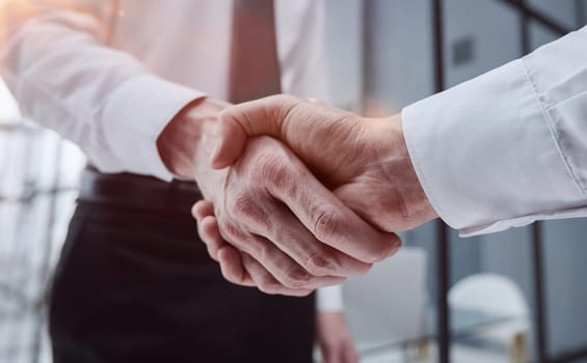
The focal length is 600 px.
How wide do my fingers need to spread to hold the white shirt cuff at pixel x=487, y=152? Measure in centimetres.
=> 9.3 centimeters.
